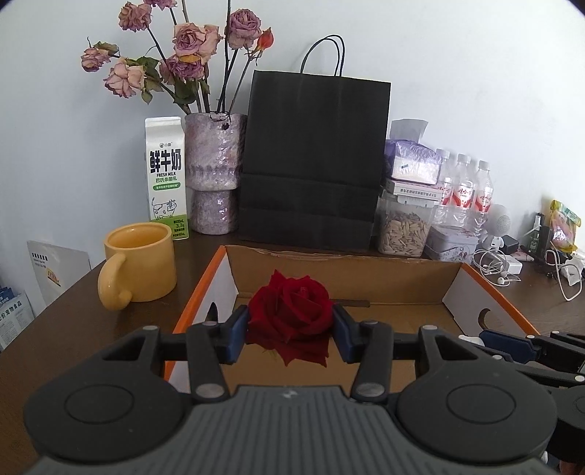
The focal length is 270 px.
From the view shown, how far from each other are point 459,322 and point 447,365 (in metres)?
0.305

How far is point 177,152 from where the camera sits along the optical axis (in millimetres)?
432

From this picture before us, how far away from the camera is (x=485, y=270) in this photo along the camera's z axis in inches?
18.06

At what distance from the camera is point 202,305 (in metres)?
0.218

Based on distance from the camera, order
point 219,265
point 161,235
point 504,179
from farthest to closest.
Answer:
1. point 504,179
2. point 161,235
3. point 219,265

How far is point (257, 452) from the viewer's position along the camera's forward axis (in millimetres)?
40

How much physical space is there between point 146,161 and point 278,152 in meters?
0.237

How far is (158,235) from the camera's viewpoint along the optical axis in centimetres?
34.7

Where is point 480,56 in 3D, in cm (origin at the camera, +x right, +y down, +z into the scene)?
(46.8, -46.3, 42.7)

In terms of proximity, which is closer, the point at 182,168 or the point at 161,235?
the point at 161,235

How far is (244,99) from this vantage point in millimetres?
513

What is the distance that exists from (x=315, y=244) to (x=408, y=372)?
0.317m

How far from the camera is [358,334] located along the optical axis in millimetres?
103

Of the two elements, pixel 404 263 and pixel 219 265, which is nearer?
pixel 219 265

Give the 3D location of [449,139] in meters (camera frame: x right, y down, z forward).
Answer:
(0.367, -0.243, 0.522)

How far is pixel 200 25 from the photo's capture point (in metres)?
0.456

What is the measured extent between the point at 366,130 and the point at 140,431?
487 mm

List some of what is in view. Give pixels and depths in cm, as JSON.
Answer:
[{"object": "black paper bag", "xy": [311, 160], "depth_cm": 46.9}, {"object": "yellow mug", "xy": [141, 266], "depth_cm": 28.6}, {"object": "open cardboard box", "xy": [344, 270], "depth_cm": 32.7}, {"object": "milk carton", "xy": [166, 177], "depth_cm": 43.7}]
